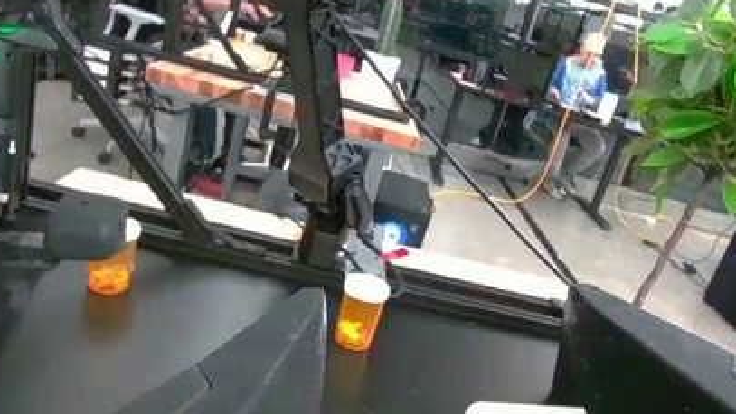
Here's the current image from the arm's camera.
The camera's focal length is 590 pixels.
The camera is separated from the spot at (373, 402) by 1.7ft.
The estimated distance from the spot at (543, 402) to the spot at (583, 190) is 13.9ft.
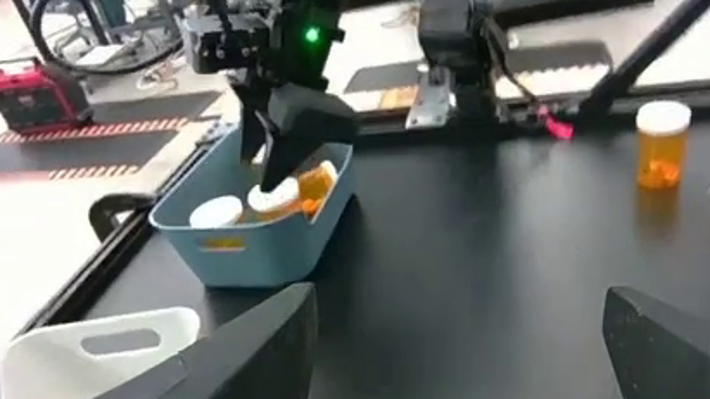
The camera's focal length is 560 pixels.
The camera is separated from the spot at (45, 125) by 11.4ft.
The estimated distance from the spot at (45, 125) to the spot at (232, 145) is 10.9ft.
